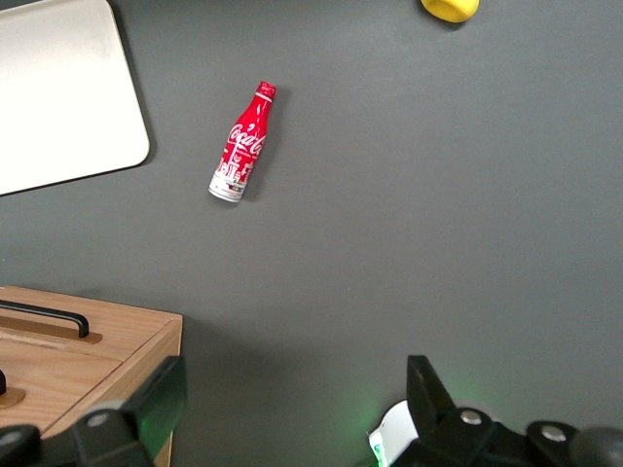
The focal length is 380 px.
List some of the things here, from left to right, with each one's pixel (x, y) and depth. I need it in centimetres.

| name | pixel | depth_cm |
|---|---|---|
| wooden box | [54, 376] | 45.6 |
| white tray | [69, 108] | 60.9 |
| red Coca-Cola bottle | [246, 138] | 55.7 |

